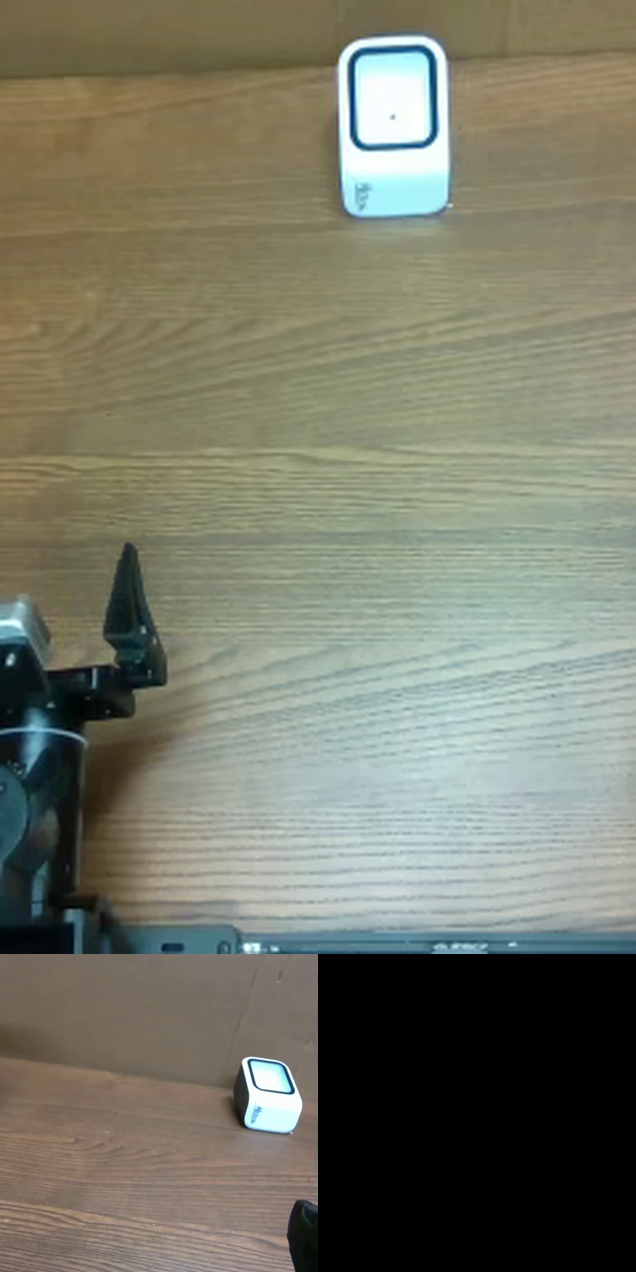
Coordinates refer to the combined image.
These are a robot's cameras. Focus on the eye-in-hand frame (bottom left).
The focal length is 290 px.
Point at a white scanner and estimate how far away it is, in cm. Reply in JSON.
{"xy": [269, 1097], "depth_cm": 46.8}
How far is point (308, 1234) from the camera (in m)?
0.079
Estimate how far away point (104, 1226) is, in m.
0.289
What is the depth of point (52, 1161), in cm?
36.1
